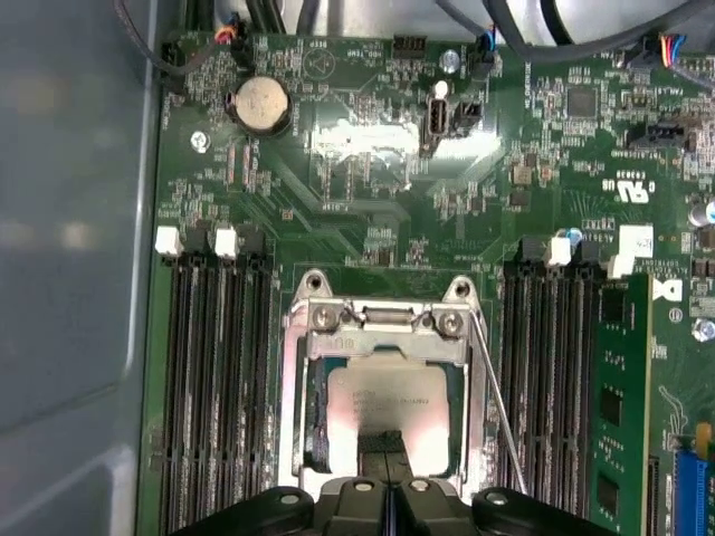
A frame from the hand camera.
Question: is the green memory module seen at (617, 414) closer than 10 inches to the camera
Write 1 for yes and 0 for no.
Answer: 1

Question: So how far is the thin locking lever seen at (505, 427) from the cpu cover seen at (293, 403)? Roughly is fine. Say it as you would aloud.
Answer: Three inches

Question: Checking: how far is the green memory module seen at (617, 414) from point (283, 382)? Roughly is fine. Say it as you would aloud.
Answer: Five inches

